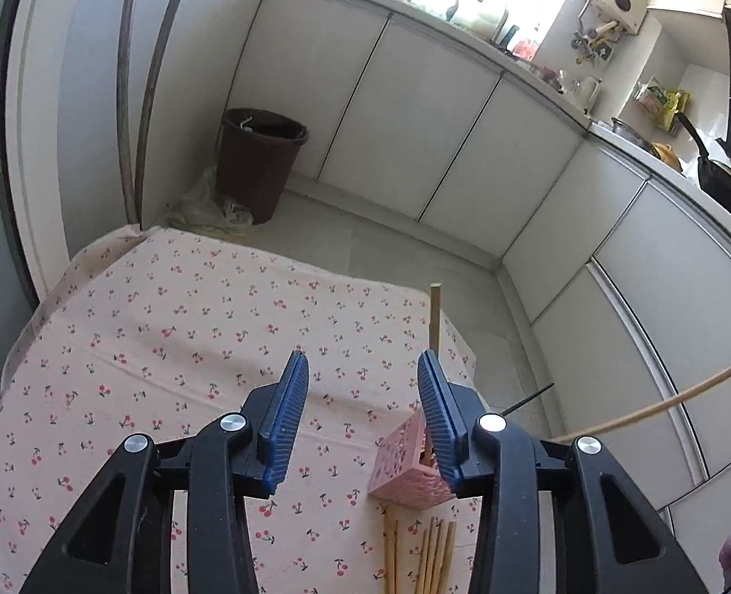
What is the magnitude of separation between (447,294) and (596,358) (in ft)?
1.808

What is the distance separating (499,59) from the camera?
2.582 feet

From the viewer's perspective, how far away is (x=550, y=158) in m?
1.006

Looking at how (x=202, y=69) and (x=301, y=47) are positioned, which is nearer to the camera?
(x=202, y=69)

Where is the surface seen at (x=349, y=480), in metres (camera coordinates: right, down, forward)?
(-0.016, 0.189, 0.306)

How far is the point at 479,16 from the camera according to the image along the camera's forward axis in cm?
98.5

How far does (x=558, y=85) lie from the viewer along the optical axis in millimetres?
966

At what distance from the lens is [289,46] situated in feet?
2.611

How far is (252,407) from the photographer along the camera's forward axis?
8.7 cm

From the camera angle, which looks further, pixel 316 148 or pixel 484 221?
pixel 484 221

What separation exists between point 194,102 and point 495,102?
0.925 m

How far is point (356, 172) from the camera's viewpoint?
1104mm

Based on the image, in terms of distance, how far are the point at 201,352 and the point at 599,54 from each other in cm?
203.5

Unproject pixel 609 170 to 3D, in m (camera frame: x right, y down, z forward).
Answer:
(0.788, -0.392, 0.799)

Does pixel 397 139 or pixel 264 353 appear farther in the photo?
pixel 397 139

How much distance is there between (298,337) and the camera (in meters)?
0.402

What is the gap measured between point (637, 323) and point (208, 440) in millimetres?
910

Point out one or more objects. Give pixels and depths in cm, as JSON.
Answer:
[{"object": "cherry-print table", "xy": [150, 337], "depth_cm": 31.7}]
